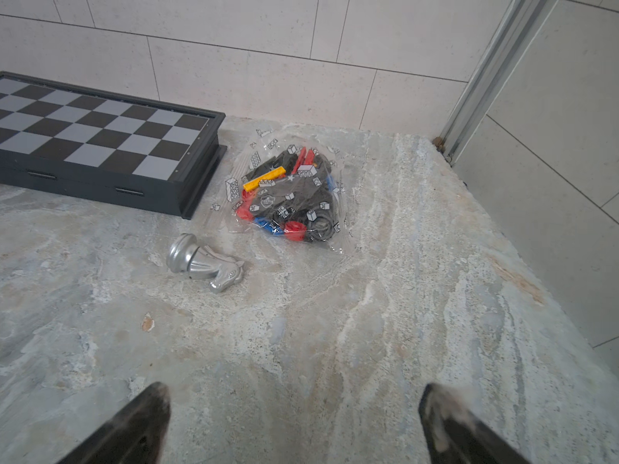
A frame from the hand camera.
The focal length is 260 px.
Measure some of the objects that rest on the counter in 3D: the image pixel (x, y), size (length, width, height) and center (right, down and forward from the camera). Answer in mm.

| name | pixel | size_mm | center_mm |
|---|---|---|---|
| silver chess knight | [185, 254] | [50, 26, 28] | [-75, 24, 185] |

